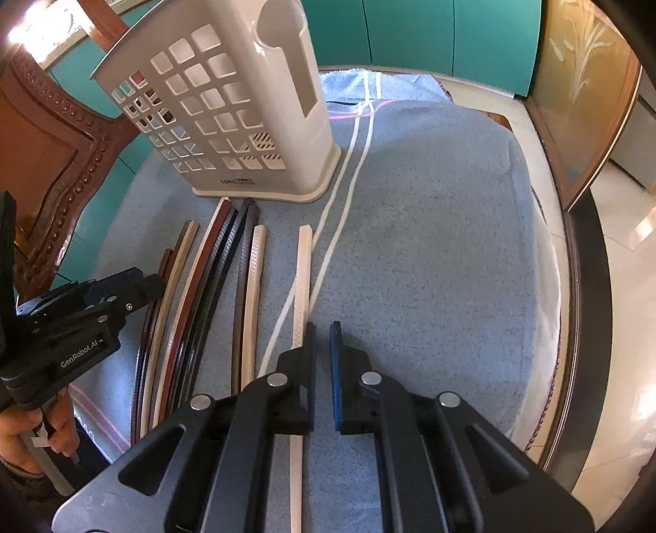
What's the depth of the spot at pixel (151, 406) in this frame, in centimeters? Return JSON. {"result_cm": 12.3}
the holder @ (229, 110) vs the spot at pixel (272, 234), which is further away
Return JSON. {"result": "spot at pixel (272, 234)"}
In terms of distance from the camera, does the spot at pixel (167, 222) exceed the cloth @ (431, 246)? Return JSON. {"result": true}
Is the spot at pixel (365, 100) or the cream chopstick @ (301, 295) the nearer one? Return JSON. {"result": "cream chopstick @ (301, 295)"}
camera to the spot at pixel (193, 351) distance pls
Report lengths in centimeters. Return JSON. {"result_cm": 13.6}
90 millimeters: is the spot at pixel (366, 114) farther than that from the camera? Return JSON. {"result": true}
